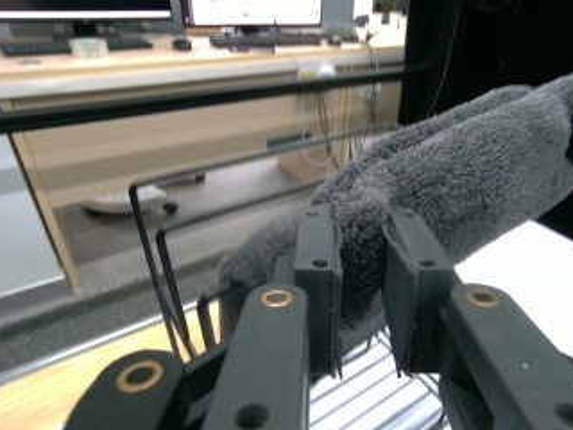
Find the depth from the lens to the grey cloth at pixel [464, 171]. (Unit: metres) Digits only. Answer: 0.128
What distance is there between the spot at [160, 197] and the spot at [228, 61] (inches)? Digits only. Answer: 29.6
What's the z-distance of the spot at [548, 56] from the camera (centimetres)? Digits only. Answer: 121.7
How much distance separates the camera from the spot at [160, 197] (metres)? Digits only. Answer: 1.815
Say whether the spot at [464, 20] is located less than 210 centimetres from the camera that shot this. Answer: yes
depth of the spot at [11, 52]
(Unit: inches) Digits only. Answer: 47.7
